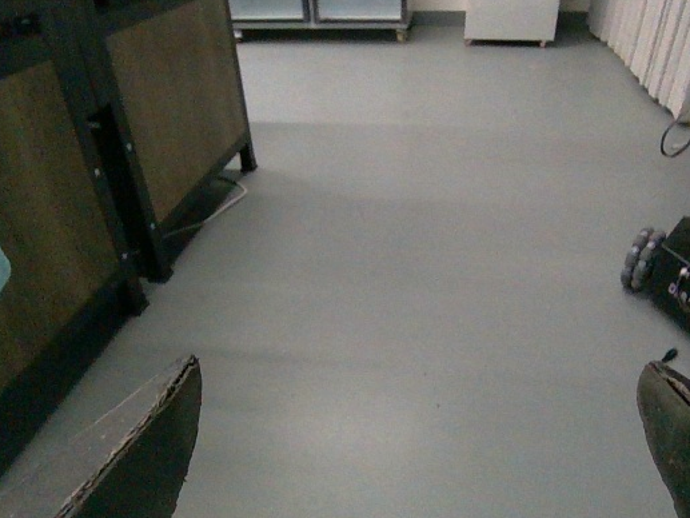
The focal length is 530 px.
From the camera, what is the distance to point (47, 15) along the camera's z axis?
90.5 cm

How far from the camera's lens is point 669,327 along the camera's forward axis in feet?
3.339

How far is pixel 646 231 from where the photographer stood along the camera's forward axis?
3.574 feet

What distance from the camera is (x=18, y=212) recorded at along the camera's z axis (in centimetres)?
89.0

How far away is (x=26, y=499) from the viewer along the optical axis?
0.066m

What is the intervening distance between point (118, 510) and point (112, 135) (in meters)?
1.129

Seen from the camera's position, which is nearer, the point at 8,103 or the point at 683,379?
the point at 683,379

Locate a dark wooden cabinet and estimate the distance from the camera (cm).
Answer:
[107, 131], 107.5 cm

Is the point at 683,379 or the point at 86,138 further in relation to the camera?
the point at 86,138

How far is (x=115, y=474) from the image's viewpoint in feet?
0.240

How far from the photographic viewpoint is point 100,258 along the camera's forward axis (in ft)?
3.587

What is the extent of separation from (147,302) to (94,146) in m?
0.334

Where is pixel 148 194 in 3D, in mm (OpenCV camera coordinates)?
(-433, -144, 1200)

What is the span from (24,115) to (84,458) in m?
0.996

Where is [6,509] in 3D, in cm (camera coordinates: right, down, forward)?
(-4.0, 3.0, 6.5)

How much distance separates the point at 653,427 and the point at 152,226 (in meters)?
1.197

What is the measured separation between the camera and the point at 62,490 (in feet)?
0.221
